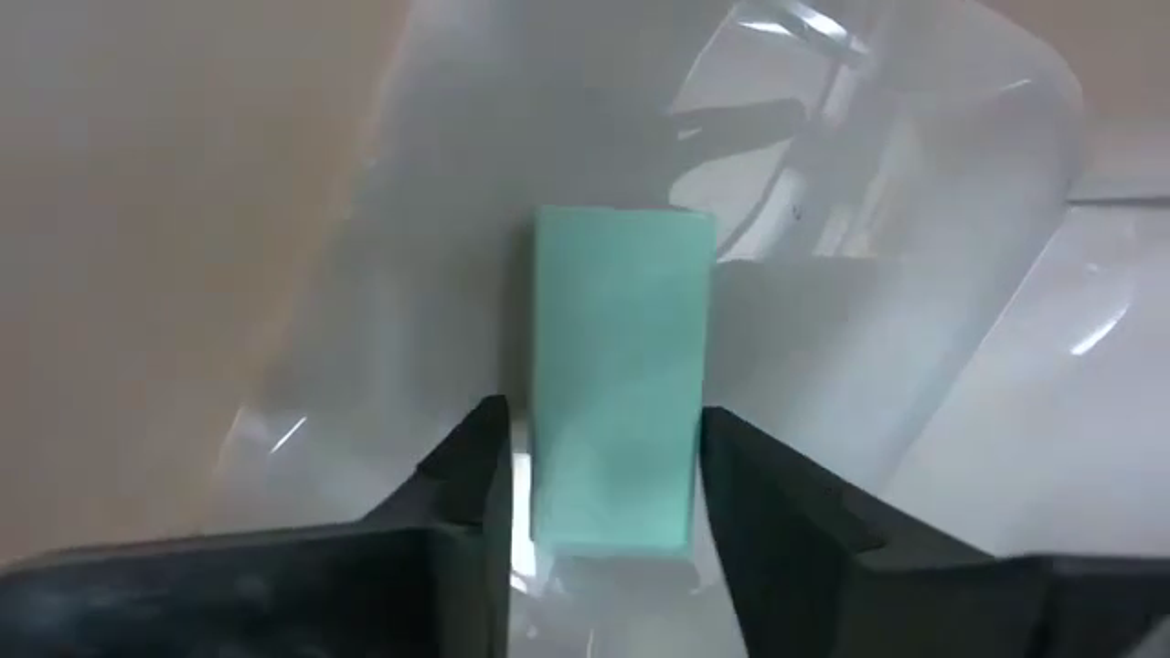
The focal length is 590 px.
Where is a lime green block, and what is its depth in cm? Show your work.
Pixel: (624, 258)
Endpoints: (617, 555), (625, 210)
Apparent span = sqrt((625 - 617)^2 + (555 - 210)^2) = 345 px
Physical span: about 6.1 cm
Depth = focal length * physical span / apparent span = 590 * 6.1 / 345 = 10.4 cm
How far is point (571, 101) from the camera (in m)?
0.107
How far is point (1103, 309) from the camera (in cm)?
11.7
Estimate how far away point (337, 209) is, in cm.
11.0
